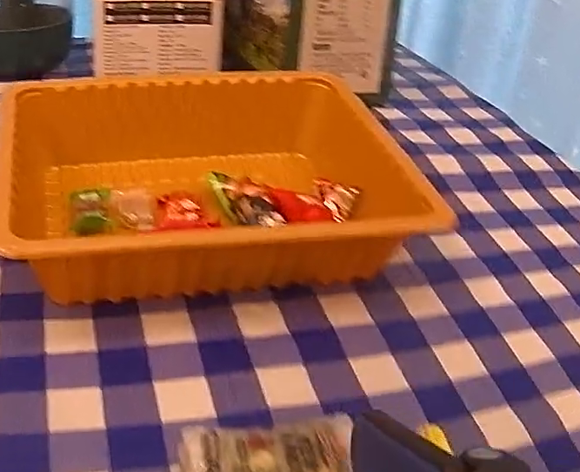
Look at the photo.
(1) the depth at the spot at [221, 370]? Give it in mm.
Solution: Maybe 348 millimeters.
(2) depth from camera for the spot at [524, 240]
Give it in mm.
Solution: It's 508 millimeters away.
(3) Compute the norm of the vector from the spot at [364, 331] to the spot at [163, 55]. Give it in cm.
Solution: They're about 39.9 centimeters apart.
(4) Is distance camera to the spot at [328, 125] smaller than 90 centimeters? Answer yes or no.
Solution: Yes.
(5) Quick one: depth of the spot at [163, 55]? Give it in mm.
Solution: 654 millimeters.
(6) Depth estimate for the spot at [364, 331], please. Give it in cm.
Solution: About 39.3 centimeters from the camera.
